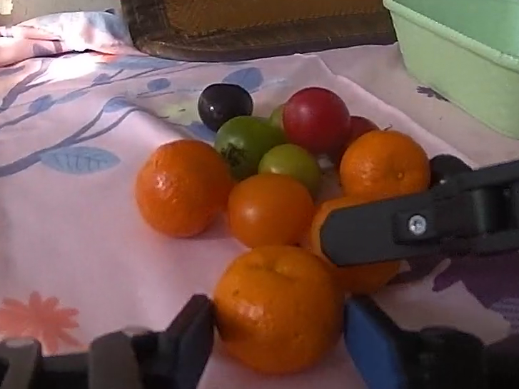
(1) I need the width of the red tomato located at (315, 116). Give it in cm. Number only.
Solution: 3.0
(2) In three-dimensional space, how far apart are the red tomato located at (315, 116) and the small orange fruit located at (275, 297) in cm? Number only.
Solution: 10.6
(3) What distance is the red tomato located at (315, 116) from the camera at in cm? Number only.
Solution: 22.6
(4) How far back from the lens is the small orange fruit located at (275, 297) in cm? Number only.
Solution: 13.9
